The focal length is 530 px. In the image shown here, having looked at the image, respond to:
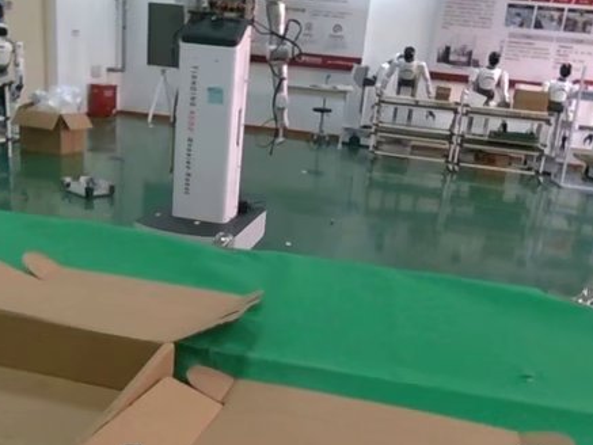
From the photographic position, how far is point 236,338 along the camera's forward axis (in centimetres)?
55.1

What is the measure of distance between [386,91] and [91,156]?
3266 millimetres

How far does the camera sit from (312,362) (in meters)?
0.518

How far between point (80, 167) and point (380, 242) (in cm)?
277.1

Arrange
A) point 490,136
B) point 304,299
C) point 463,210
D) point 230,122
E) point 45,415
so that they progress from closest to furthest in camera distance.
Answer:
point 45,415 → point 304,299 → point 230,122 → point 463,210 → point 490,136

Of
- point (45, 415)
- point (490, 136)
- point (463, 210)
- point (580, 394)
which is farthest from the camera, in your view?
point (490, 136)

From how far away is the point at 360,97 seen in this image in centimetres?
636.1

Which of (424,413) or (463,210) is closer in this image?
(424,413)

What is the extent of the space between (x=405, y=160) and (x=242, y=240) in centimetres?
384.4

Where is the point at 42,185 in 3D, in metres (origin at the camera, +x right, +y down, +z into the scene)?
(-1.930, -0.283, 4.017)

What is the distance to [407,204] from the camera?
450.3cm

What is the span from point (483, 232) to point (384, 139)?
8.216 feet

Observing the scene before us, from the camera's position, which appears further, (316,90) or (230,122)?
(316,90)

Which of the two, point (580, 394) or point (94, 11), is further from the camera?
point (94, 11)

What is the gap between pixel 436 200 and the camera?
4.699 m

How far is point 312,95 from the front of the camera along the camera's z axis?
21.606ft

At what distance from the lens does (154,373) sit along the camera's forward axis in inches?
15.72

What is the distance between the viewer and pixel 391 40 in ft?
20.910

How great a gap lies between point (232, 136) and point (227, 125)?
6.7 cm

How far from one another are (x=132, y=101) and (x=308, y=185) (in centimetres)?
342.1

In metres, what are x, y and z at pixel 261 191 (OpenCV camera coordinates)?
(-0.291, -0.250, 4.403)

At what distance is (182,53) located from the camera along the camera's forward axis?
246.2 cm

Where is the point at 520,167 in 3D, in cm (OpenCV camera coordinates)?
(253.3, -62.0, 604.7)
